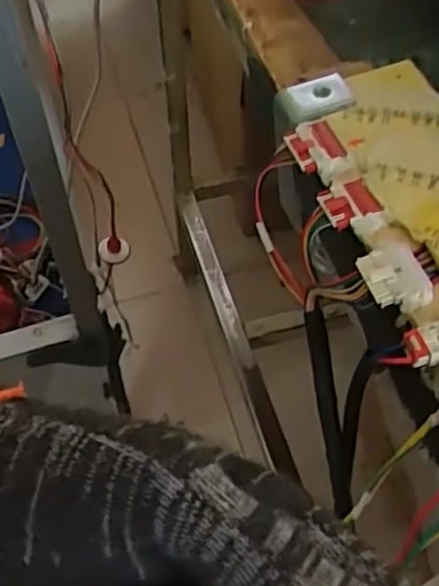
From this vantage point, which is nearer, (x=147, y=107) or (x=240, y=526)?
(x=240, y=526)

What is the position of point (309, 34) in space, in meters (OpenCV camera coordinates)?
(0.061, -0.177, 0.471)

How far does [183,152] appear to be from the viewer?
106.6 cm

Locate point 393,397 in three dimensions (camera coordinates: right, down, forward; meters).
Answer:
(0.178, 0.107, 0.700)

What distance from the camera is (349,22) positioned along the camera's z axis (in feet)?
1.568

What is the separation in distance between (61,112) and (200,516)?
0.524 metres

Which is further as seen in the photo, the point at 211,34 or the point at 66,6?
the point at 66,6

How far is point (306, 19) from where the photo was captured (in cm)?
47.7

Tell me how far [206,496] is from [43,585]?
0.051m

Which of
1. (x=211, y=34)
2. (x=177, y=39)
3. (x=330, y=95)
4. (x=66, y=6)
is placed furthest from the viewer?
(x=66, y=6)

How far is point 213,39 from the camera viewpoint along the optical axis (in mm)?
1581

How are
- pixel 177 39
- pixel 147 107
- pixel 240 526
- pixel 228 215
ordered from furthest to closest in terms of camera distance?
1. pixel 147 107
2. pixel 228 215
3. pixel 177 39
4. pixel 240 526

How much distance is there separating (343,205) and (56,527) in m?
0.227

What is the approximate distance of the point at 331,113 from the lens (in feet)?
1.273

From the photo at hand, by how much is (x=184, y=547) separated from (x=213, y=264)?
89.3cm

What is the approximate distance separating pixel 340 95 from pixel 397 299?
0.149 metres

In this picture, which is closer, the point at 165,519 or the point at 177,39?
the point at 165,519

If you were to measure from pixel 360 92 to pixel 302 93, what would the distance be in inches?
1.31

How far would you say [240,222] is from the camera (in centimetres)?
123.5

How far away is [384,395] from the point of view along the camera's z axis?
2.294 ft

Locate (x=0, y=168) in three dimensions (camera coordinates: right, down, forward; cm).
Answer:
(-44.0, -25.0, 133.9)

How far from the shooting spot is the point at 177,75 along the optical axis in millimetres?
991

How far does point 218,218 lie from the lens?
1.217 meters
